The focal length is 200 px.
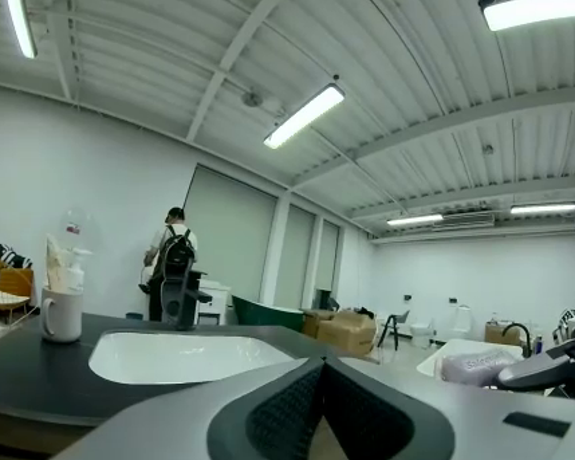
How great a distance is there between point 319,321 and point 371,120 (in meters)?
3.01

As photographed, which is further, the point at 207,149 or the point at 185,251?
the point at 207,149

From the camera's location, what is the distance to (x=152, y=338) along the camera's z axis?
472 millimetres

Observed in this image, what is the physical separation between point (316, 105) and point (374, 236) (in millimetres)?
4344

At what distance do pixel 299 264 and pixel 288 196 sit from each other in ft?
4.75

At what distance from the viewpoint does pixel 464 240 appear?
368.6 cm

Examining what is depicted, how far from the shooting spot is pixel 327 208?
447.1cm

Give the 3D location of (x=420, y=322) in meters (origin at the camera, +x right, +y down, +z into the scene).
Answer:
(3.182, 2.202, 3.914)

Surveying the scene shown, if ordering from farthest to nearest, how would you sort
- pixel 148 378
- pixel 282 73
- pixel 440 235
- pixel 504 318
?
1. pixel 440 235
2. pixel 504 318
3. pixel 282 73
4. pixel 148 378

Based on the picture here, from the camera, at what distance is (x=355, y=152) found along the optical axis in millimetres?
2785

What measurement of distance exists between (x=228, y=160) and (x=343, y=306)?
4.01 meters

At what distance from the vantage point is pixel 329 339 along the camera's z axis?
9.014 ft

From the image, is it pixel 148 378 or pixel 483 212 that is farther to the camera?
pixel 483 212

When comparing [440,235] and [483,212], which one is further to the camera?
[440,235]

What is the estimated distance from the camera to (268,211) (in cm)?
401.6

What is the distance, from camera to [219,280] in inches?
127.85

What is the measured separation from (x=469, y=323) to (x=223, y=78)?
576.2 centimetres

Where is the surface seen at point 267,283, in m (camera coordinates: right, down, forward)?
(-0.380, 0.969, 3.618)

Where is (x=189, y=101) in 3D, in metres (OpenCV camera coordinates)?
(-1.317, -1.710, 2.440)

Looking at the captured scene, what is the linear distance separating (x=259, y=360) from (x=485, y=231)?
5.10 metres

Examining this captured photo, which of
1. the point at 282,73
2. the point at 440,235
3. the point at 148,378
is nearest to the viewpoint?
the point at 148,378

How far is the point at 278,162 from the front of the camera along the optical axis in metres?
3.59

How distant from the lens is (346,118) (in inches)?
91.71
